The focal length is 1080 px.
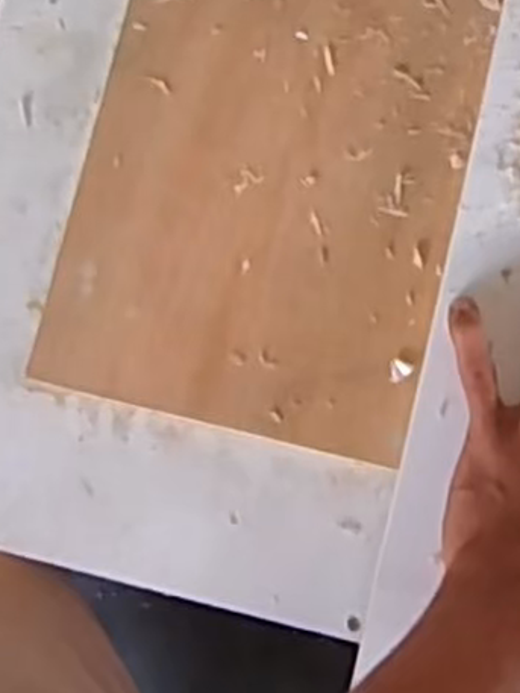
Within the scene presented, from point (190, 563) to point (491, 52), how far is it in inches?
11.84

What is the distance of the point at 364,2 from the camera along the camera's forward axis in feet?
1.840

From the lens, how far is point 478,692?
0.407 meters

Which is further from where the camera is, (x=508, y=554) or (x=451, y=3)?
(x=451, y=3)

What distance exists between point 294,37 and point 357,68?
0.037 meters

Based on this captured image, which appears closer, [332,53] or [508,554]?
[508,554]

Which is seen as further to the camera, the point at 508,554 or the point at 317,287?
the point at 317,287

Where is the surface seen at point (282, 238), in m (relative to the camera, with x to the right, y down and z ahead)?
(0.011, -0.055, 0.548)

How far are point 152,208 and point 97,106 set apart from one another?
0.064 meters

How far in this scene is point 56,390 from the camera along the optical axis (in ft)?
1.823

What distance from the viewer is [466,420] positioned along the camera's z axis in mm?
511

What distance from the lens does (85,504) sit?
0.547m

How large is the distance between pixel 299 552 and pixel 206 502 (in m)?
0.052

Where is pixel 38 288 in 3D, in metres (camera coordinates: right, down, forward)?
(-0.116, -0.030, 0.562)

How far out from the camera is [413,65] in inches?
21.91

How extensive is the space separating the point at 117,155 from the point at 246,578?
0.737ft

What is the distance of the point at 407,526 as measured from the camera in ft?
1.684

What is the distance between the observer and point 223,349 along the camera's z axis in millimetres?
541

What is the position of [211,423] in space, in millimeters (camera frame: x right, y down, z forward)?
(-24, 38, 537)

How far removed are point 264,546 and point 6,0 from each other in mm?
322

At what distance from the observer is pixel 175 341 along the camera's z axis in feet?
1.769
